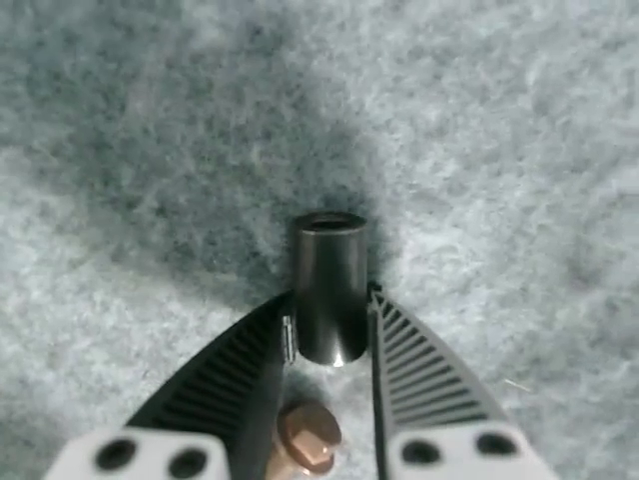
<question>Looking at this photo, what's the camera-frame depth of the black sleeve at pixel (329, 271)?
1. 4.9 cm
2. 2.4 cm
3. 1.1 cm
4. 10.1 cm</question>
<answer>4</answer>
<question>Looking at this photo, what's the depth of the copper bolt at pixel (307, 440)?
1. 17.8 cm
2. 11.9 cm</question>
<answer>2</answer>
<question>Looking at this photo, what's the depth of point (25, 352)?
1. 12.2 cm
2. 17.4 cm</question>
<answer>1</answer>
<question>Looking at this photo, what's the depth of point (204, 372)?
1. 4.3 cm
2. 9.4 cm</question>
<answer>2</answer>
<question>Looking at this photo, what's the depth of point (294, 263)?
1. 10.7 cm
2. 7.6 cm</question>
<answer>1</answer>
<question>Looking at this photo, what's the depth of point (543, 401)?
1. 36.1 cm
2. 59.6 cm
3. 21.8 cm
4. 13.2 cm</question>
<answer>4</answer>
